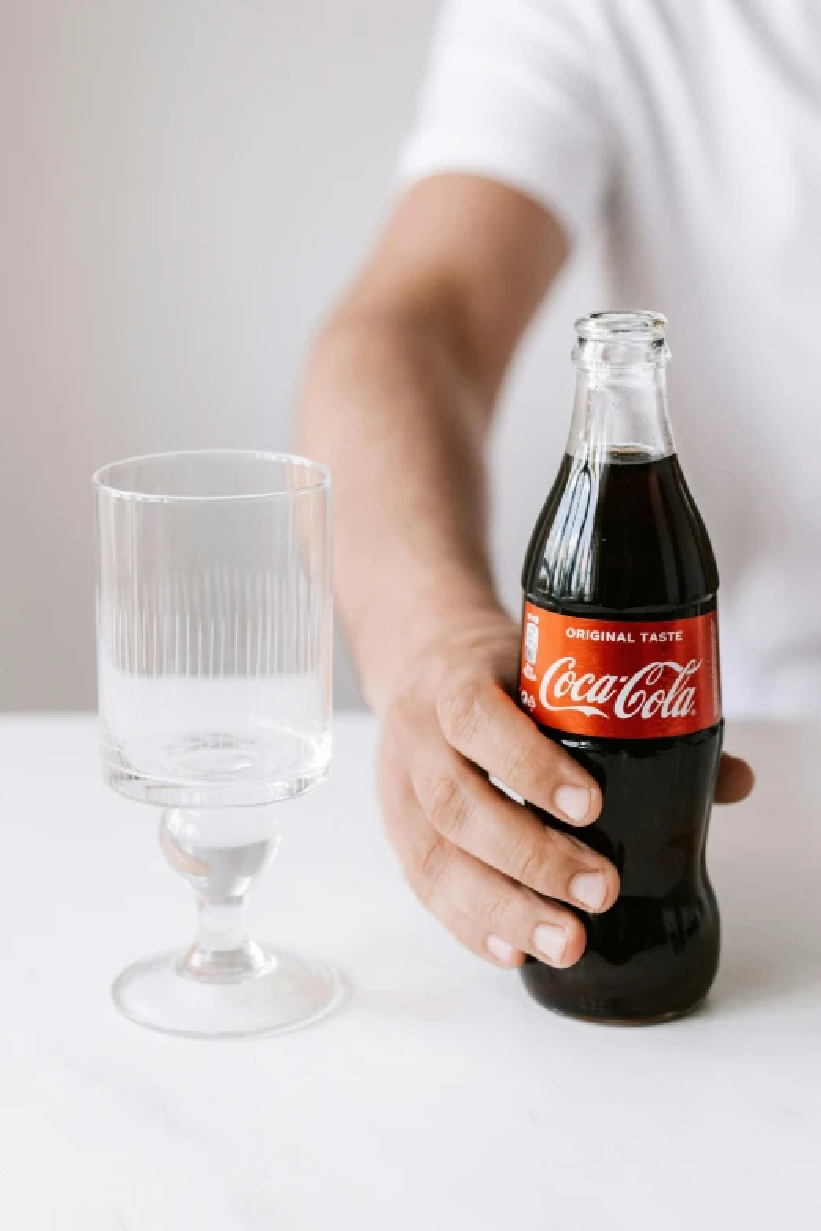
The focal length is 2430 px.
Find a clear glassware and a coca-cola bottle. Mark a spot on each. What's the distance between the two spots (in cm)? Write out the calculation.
Clear glassware: pixel (216, 706), depth ≈ 68.3 cm
Coca-cola bottle: pixel (626, 676), depth ≈ 65.4 cm
Offset across the image ≈ 11.3 cm
Depth offset = 68.3 − 65.4 = 2.9 cm
Straight-line distance = √(offset across the image² + depth offset²) = √(11.3² + 2.9²) = 11.7 cm
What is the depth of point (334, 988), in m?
0.709
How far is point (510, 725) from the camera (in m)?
0.672
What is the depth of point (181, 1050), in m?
0.671
